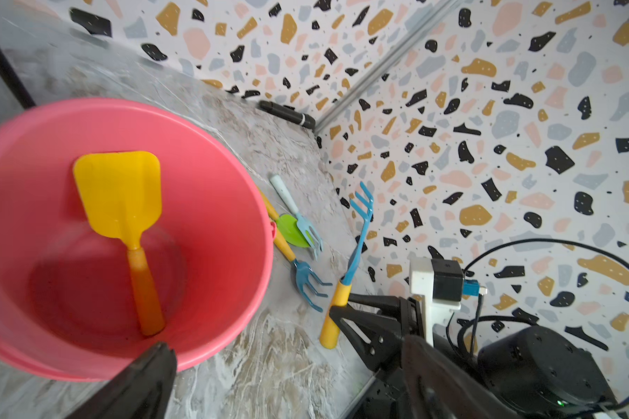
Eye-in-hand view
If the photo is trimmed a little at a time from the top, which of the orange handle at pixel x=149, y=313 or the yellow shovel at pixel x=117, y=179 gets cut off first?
the yellow shovel
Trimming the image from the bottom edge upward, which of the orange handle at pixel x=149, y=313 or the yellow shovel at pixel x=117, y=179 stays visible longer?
the yellow shovel
